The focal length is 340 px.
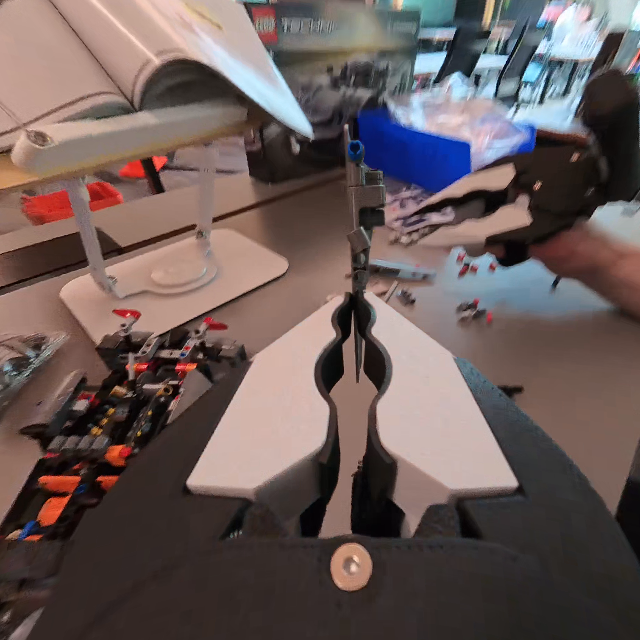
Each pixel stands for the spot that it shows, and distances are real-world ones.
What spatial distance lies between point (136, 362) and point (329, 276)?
23.2 centimetres

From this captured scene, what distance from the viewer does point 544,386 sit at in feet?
0.935

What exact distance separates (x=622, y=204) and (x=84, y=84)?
0.782 m

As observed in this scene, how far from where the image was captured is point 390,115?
734mm

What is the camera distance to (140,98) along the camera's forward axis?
29.0 centimetres

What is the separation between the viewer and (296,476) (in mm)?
67

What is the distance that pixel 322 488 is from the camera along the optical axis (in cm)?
7.6

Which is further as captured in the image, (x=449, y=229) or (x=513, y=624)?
(x=449, y=229)

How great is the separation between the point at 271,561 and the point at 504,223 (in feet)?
1.082

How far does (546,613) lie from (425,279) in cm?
40.4

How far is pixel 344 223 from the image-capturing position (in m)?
0.550

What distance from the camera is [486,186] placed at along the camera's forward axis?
318 mm

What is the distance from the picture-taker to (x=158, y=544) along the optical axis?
57mm

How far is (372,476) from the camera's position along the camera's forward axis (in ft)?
0.248

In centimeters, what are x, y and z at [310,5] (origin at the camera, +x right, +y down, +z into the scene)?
(-0.9, -50.3, 56.6)

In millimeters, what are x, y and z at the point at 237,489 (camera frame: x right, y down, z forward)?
(-15, 32, 64)

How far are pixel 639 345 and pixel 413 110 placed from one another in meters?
0.597

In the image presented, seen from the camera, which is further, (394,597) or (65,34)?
(65,34)

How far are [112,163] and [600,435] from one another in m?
0.445

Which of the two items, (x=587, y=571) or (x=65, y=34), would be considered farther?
(x=65, y=34)

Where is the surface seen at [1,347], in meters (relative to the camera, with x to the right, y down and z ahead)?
(-0.273, 0.024, 0.328)
